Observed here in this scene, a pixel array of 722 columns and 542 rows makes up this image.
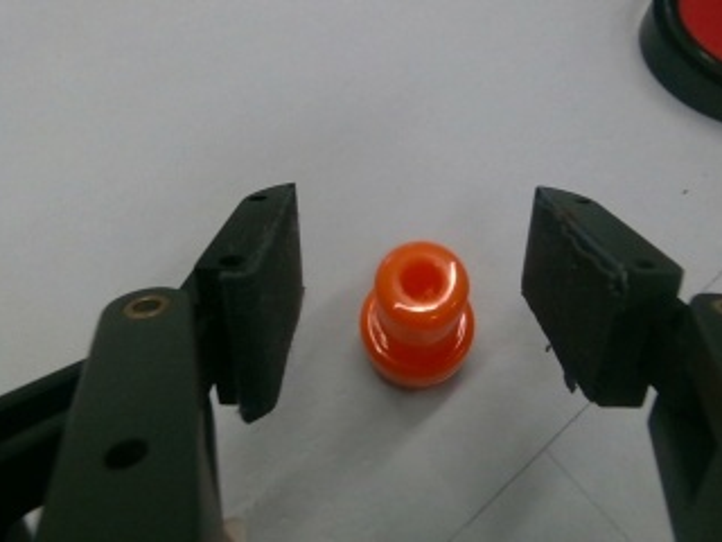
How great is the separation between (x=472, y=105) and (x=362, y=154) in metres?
0.04

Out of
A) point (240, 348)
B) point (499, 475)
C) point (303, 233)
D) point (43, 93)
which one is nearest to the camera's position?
point (240, 348)

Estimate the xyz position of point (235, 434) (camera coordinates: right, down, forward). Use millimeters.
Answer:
(-29, 38, 114)

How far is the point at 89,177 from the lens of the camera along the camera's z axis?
0.15m

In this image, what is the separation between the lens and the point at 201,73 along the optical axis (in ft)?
0.53

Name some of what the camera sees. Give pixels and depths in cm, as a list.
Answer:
- upright orange peg [418, 315]: 8.9 cm

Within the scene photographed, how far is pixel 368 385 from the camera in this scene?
0.383ft

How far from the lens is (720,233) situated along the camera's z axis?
0.418 feet

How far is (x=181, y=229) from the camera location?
13.8 cm

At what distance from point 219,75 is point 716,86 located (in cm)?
15.1

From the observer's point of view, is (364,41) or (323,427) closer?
(323,427)

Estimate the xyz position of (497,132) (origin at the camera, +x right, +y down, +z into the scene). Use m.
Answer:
(0.041, -0.042, 0.146)

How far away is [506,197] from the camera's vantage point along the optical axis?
0.14m

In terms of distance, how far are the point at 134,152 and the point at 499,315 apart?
0.384ft

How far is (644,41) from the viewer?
0.505 ft

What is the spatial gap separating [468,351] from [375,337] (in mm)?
21

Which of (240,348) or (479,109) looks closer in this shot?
(240,348)

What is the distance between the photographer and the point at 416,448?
11.0cm
